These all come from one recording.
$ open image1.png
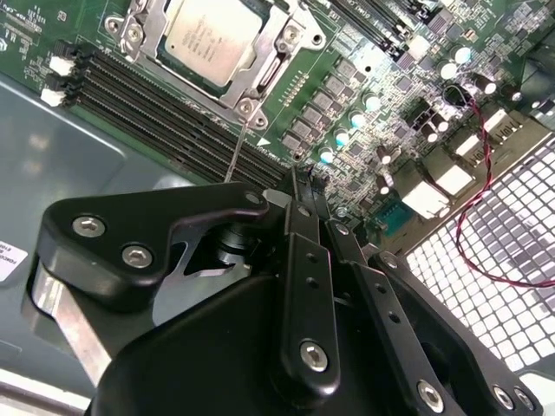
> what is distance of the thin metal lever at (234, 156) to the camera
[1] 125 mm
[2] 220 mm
2
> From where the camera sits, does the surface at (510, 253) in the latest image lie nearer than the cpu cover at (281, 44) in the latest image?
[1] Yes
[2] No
1
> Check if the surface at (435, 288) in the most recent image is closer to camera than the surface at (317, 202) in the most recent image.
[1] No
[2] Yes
1
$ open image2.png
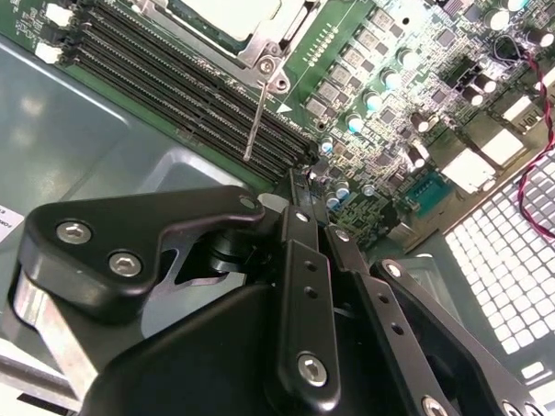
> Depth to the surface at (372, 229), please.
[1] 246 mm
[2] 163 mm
1
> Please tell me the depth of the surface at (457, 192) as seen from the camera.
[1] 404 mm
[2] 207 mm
2
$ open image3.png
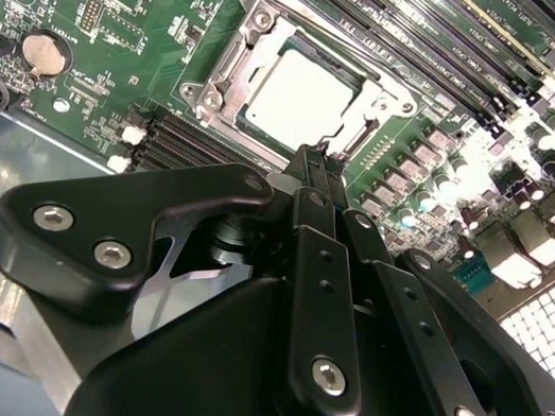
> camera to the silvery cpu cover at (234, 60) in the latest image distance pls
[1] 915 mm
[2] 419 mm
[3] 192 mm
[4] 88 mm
3
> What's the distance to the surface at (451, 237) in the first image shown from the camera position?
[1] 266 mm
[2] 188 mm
2
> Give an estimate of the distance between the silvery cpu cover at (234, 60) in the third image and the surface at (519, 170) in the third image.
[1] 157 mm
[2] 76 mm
1
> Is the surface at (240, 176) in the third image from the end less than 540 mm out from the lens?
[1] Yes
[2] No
1
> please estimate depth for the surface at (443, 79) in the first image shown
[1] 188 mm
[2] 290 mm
1
